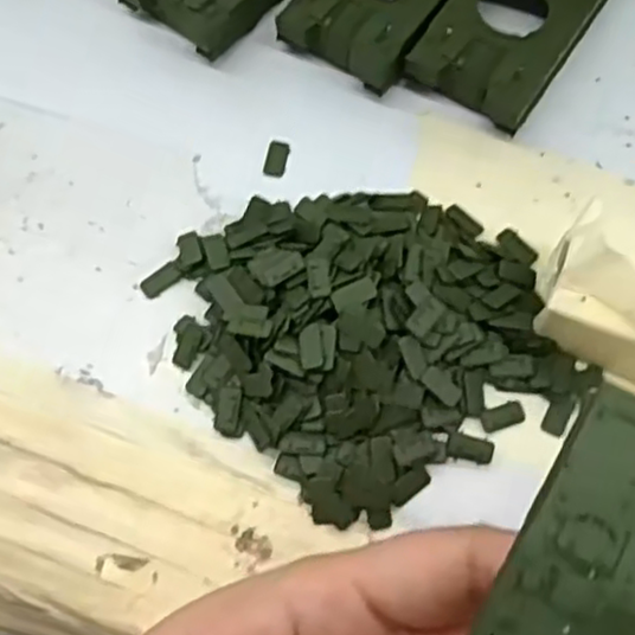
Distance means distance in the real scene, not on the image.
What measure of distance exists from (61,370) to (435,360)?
120 millimetres

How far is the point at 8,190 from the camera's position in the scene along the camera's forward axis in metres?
0.29

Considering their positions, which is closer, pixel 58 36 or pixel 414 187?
pixel 414 187

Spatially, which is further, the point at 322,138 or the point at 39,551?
the point at 322,138

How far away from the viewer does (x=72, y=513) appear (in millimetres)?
249

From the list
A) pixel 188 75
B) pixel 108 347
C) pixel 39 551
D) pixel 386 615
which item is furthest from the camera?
pixel 188 75

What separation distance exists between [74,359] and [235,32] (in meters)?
0.13

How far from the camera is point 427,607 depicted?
17.9cm

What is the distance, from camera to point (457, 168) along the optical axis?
288 mm

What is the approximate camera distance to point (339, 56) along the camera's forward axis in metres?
0.29

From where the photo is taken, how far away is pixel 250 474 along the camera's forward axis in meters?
0.26

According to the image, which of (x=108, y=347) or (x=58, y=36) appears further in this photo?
(x=58, y=36)

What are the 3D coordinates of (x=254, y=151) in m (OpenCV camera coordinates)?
(-0.023, -0.060, 0.294)

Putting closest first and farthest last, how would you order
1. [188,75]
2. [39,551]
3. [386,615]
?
[386,615]
[39,551]
[188,75]

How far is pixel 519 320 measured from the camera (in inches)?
10.10

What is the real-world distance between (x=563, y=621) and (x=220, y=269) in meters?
0.16

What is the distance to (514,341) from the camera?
0.839 feet

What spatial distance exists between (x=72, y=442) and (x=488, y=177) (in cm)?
16.4

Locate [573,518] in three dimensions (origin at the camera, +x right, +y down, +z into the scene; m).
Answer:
(0.050, 0.039, 0.157)

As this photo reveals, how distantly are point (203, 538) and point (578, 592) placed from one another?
0.419 feet

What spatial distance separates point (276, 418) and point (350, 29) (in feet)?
0.46

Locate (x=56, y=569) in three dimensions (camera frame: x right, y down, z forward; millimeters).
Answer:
(-75, 73, 247)

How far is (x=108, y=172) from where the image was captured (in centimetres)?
29.6
